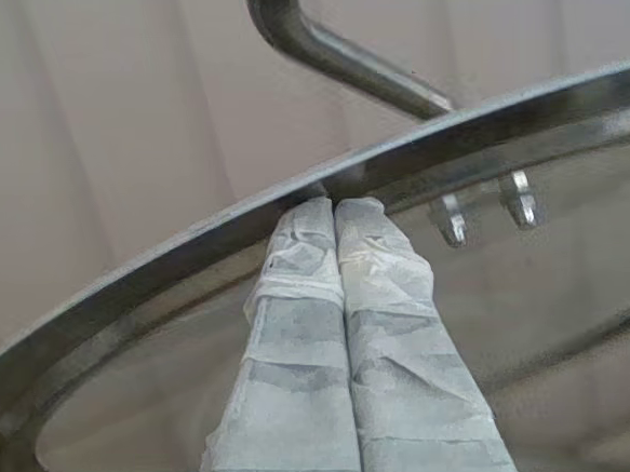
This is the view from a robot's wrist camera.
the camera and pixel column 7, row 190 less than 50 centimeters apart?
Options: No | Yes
Yes
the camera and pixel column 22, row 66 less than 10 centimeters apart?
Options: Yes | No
No
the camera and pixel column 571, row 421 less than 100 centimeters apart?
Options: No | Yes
Yes
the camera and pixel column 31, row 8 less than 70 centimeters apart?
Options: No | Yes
Yes
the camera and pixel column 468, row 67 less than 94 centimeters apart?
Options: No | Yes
Yes
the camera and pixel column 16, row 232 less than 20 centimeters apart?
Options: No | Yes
No
